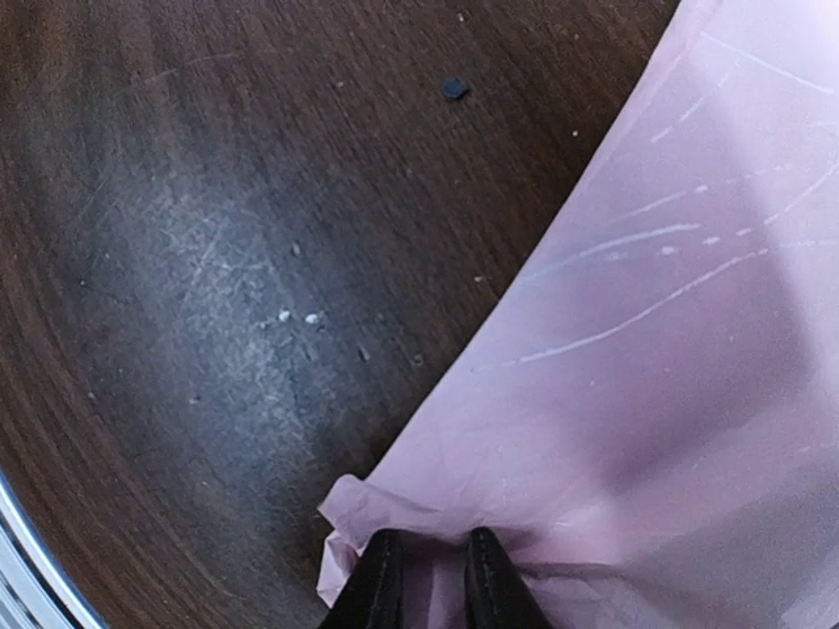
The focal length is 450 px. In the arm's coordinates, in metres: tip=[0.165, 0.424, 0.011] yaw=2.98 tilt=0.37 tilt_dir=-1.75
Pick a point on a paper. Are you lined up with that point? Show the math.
Paper: at (629, 367)
Where the gripper would land: (433, 549)
Offset right in the picture ≈ 0.043 m
Offset up in the picture ≈ 0.042 m
Picture right, in the arm's axes = (cos(yaw), sin(yaw)) = (cos(2.98), sin(2.98)) = (-0.987, 0.161)
Picture up, in the arm's axes = (-sin(yaw), cos(yaw)) = (-0.161, -0.987)
Move = offset right × picture right + offset up × picture up = 0.043 × (-0.987, 0.161) + 0.042 × (-0.161, -0.987) = (-0.049, -0.035) m
Target = tip + move = (0.165, 0.424) + (-0.049, -0.035) = (0.116, 0.389) m
Distance to move = √((-0.049)² + (-0.035)²) = 0.060 m
Lined up (within 0.02 m)? 0.060 ≥ 0.02, so no
